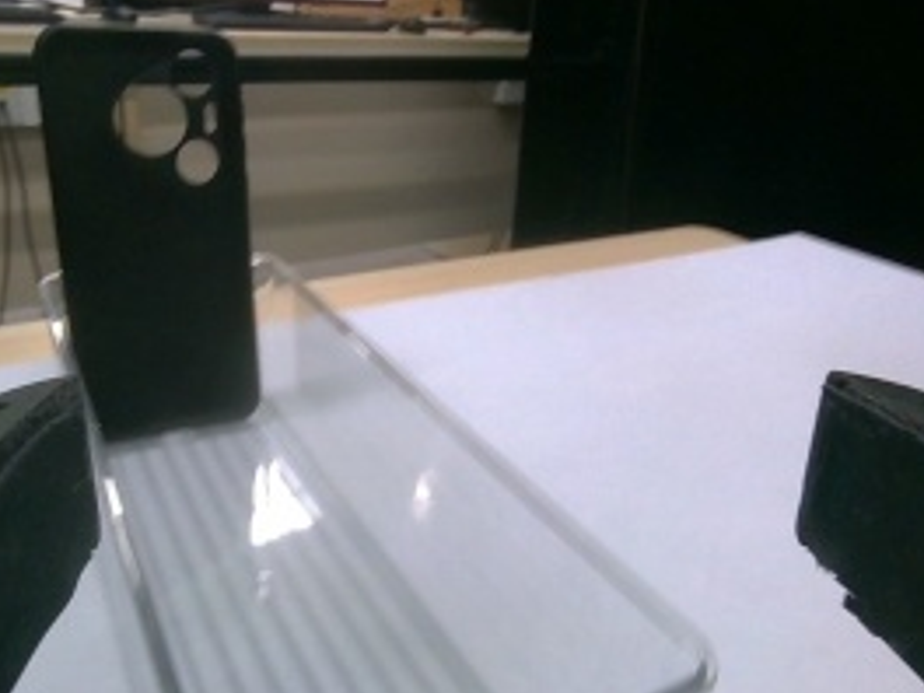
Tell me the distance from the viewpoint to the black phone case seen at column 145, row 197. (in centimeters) 30.5
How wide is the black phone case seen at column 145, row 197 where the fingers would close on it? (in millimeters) 77
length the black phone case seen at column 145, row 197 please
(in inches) 6.5
